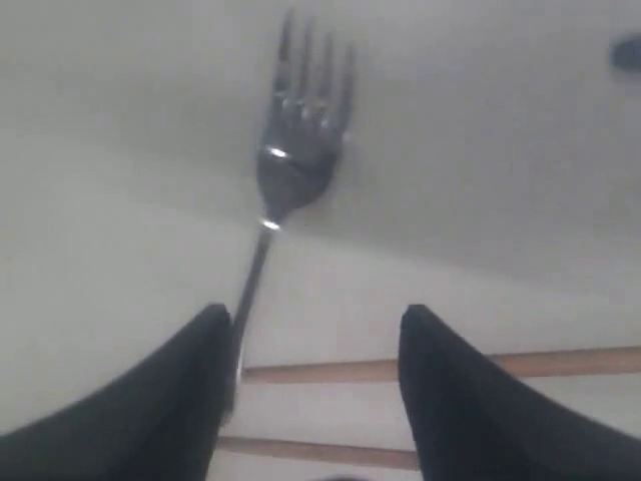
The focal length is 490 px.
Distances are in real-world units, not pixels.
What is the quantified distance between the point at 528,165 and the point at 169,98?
0.399ft

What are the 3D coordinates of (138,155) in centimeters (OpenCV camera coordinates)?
(-7.0, -2.4, 19.4)

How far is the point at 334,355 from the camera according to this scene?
0.214m

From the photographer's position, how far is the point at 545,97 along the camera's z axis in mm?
136

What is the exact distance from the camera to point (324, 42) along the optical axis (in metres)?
0.148

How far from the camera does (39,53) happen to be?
183 mm

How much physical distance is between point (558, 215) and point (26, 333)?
0.925ft

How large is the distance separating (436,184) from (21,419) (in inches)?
13.19

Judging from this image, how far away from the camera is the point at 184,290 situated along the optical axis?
22.4 cm

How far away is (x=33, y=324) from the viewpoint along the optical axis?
27.8 centimetres

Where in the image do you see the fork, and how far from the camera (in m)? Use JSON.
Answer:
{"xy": [296, 150], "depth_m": 0.170}

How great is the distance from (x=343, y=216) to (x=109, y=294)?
0.134 meters

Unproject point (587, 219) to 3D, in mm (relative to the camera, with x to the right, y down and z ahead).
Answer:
(81, 0, 149)

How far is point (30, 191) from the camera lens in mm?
224

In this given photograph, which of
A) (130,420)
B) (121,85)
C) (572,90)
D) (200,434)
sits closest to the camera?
(130,420)

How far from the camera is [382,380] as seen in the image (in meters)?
0.212

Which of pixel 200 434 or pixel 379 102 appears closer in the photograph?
pixel 200 434

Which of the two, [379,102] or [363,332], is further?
[363,332]
